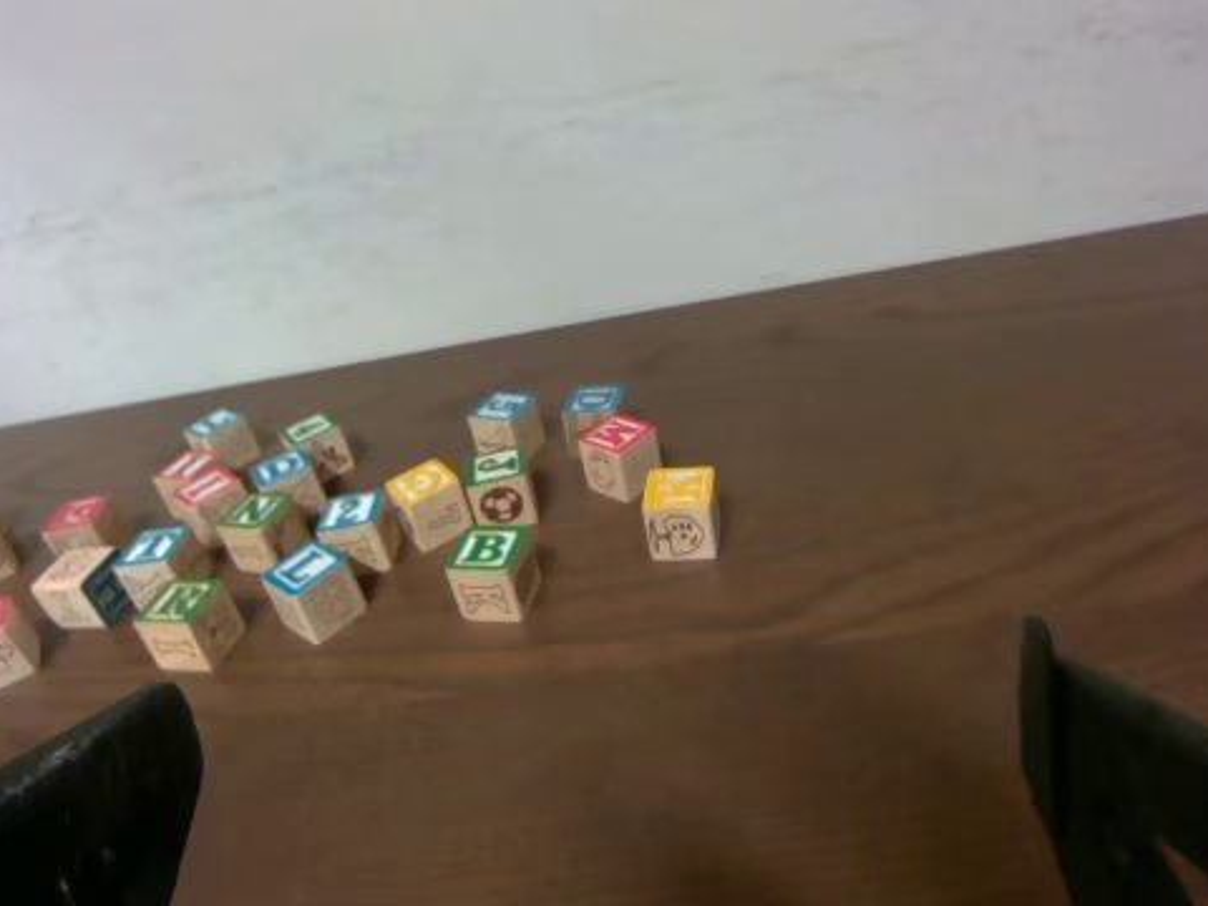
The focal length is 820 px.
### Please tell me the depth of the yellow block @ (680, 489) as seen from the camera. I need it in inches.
Roughly 14.4in

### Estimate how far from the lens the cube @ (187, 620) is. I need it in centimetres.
Roughly 35.6cm

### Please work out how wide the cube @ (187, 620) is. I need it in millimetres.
Roughly 45mm

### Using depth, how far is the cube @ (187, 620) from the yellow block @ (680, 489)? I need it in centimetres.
Roughly 22.4cm

